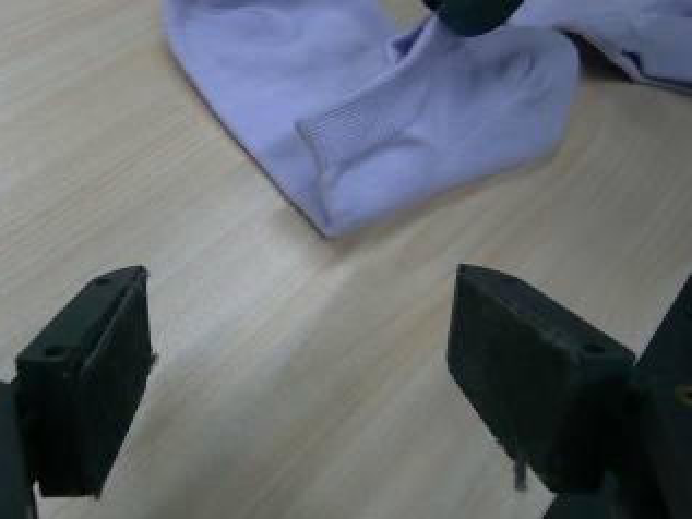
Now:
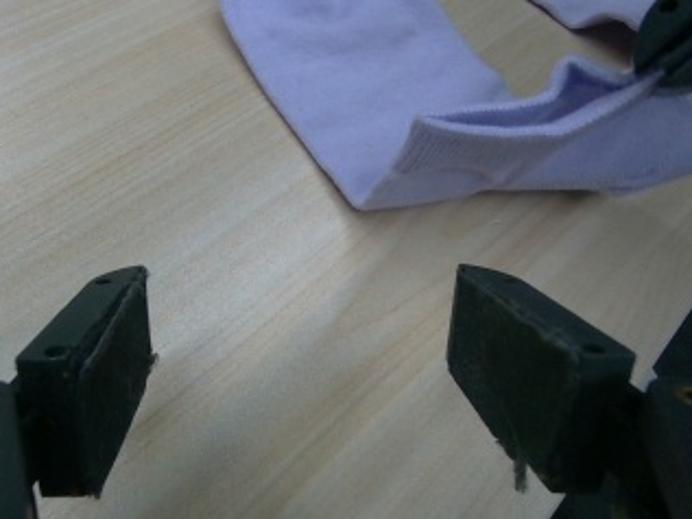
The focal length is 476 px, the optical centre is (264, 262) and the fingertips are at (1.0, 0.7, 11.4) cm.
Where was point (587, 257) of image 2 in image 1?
[556, 274]
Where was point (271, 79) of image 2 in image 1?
[228, 109]
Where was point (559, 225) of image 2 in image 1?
[524, 246]
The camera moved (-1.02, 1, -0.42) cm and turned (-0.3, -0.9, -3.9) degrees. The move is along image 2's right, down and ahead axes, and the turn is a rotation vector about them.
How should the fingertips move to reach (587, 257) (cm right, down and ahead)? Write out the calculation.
Match in image 1: (556, 274)
Lens distortion: small
With the camera's turn undone = (556, 274) rotated by (0.3, 0.9, 3.9) degrees = (565, 292)
Disparity in y = 292 - 257 = 35 px
Pixels from centre = 292 - 262 = 30 px
Depth = (focal length × move down - pixels from centre × move ahead) / disparity = (476 × 1 - 30 × (-0.42)) / 35 = (476 - (-12.6)) / 35 = 488.6 / 35 = 14.0 cm
Right of the camera = (x - centre x) × depth / focal length = (587 - 264) × 14.0 / 476 = 9.5 cm
Down from the camera = (y - centre y) × depth / focal length = (257 - 262) × 14.0 / 476 = -0.1 cm
From the fingertips = (right, down, depth) - fingertips = (9.5, -0.1, 14.0) - (1.0, 0.7, 11.4) = (8.5, -0.8, 2.6) cm
Between the fingers? no
